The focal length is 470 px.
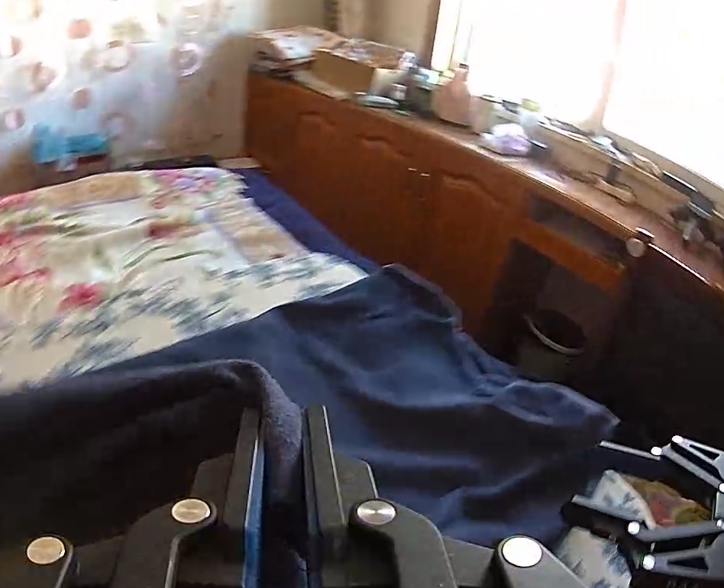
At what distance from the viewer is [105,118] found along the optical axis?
165.9 centimetres

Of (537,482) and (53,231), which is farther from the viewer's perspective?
(53,231)

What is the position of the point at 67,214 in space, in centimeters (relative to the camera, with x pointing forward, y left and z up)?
(101.8, 73.8, 21.1)

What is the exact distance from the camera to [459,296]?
5.005ft

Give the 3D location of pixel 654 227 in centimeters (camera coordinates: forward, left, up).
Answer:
(113.9, -83.6, 18.6)

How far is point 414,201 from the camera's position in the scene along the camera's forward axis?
1.566m

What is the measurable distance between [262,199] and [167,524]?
1.340m

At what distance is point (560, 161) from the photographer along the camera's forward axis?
145.1cm

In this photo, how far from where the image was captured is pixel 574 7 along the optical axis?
1368 mm

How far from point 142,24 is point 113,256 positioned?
1.262m

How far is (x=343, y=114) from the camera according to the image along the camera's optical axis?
5.574ft

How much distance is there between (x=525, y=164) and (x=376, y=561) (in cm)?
142.9

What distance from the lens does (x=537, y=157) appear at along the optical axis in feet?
4.738

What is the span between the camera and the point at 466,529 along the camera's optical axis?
263 mm

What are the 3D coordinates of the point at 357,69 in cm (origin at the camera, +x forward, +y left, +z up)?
(167.7, -0.8, 86.0)

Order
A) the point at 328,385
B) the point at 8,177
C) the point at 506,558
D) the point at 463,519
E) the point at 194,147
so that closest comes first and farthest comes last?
1. the point at 506,558
2. the point at 463,519
3. the point at 328,385
4. the point at 8,177
5. the point at 194,147

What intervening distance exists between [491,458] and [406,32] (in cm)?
194.9

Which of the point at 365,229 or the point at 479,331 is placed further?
the point at 365,229

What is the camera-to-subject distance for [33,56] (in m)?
1.327

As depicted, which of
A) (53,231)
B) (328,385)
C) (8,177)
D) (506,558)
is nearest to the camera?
(506,558)

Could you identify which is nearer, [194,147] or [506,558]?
[506,558]

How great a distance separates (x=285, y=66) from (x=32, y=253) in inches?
55.67

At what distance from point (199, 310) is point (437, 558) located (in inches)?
14.47
